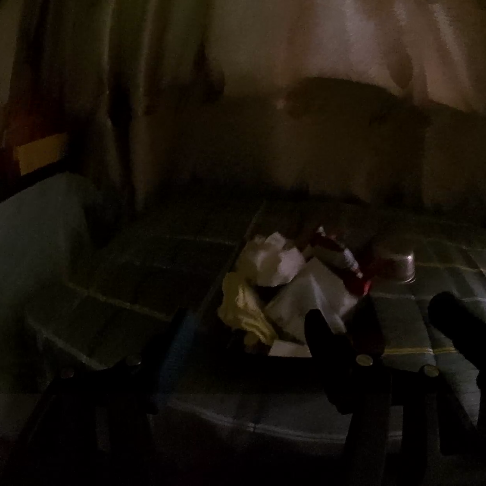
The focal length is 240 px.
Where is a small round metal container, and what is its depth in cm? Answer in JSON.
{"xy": [394, 255], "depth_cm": 36.8}
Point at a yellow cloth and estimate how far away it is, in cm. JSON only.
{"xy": [240, 308], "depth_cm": 24.6}
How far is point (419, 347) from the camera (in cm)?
24.0
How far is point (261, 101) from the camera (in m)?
0.527
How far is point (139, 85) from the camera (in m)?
0.520
